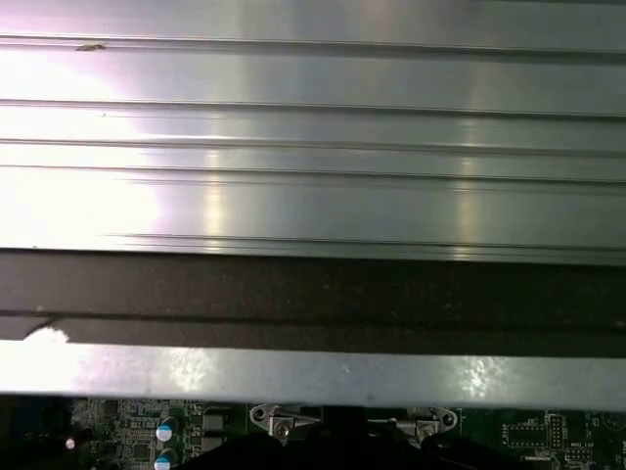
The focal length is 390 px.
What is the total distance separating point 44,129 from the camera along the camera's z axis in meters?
0.230

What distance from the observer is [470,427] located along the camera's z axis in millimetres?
192

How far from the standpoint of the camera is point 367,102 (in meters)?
0.229

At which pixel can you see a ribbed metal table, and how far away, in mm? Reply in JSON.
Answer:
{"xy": [313, 128], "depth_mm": 231}

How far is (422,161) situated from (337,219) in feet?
0.197

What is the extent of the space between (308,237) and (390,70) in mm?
110

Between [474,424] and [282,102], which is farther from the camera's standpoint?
[282,102]

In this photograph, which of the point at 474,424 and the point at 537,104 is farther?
the point at 537,104

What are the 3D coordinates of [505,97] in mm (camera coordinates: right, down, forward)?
(114, -84, 225)

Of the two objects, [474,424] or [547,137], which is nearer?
[474,424]

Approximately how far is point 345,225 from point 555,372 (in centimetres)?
17.7

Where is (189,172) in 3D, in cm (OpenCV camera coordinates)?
(-7.3, -4.0, 23.0)

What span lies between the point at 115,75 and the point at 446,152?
20.4 centimetres

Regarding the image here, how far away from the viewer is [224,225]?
22.5cm

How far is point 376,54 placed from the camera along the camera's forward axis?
0.228m

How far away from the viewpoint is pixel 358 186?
0.746ft

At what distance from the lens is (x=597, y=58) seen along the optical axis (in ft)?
0.719

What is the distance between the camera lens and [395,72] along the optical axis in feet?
0.749
